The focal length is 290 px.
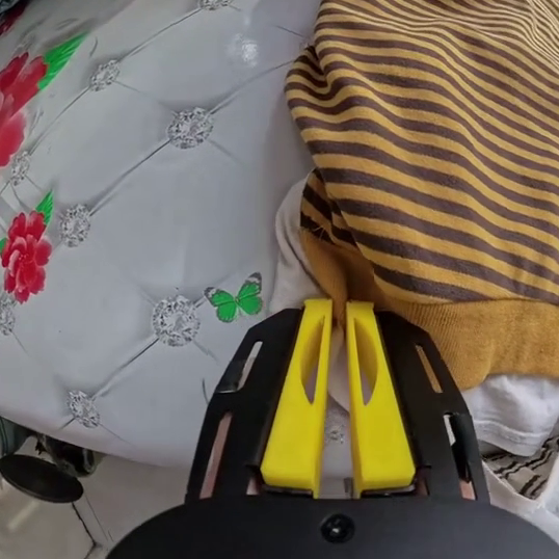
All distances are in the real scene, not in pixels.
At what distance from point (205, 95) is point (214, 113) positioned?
2.2 centimetres

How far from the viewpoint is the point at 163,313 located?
0.207 m

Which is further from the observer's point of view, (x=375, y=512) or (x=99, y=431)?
(x=99, y=431)

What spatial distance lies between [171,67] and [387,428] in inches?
11.73

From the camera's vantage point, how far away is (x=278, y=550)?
4.0cm

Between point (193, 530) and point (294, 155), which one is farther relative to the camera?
point (294, 155)

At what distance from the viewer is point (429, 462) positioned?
0.054m

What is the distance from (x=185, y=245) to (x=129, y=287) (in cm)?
5.5

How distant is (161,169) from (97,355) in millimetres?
151

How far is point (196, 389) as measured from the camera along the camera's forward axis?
20.1 cm

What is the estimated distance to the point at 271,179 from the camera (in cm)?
20.5

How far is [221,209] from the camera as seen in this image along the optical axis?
20.8cm

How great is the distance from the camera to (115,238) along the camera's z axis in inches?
8.49

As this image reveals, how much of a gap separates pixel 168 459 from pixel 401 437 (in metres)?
0.225

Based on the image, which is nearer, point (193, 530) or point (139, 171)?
point (193, 530)

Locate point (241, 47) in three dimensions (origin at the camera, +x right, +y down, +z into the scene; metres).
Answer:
(-0.043, -0.198, 0.209)

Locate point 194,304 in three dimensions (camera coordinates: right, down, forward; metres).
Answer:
(-0.060, 0.017, 0.205)

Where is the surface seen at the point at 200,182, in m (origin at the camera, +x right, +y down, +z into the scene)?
(-0.060, -0.071, 0.210)

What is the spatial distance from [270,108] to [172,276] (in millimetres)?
144

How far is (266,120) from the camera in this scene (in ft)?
0.677

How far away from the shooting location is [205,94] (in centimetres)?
21.2
